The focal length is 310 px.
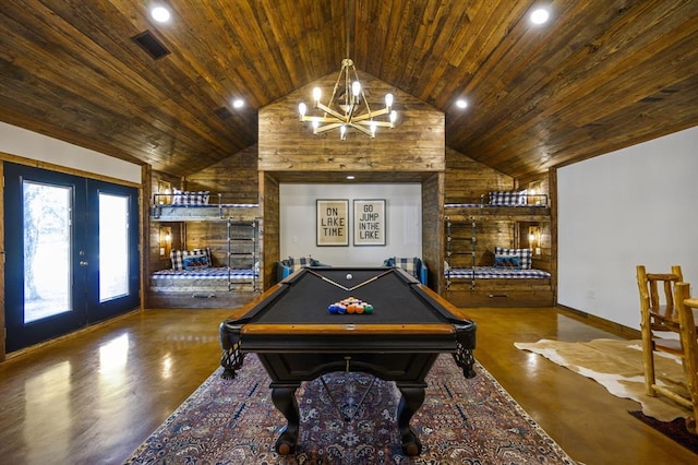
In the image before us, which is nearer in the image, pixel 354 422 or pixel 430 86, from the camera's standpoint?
pixel 354 422

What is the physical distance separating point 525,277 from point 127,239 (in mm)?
7154

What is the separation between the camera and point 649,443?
211 centimetres

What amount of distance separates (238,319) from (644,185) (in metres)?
5.14

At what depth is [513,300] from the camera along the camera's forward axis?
229 inches

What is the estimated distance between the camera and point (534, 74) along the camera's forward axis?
3.73m

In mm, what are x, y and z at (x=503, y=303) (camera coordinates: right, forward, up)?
(2860, 5816, -1324)

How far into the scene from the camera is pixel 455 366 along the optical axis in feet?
10.7

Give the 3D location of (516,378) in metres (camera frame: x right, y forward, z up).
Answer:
(1.61, 3.02, -1.40)

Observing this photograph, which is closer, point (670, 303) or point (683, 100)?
point (670, 303)

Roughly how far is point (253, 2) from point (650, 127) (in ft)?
15.9

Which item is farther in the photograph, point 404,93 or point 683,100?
point 404,93

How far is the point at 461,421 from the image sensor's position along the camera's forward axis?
233 centimetres

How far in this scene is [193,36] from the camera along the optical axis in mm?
3381

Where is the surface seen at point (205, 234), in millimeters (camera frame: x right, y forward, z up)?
(-3184, 6969, -36)

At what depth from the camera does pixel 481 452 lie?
2.01m

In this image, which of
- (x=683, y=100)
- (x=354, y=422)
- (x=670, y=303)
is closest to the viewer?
(x=354, y=422)

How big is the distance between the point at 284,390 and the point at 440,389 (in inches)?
61.8

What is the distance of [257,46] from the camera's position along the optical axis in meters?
3.97

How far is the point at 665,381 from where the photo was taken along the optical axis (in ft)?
9.56

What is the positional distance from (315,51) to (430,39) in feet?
5.50

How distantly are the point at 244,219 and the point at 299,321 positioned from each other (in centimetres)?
414

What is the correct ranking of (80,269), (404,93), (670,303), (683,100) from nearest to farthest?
(670,303) → (683,100) → (80,269) → (404,93)
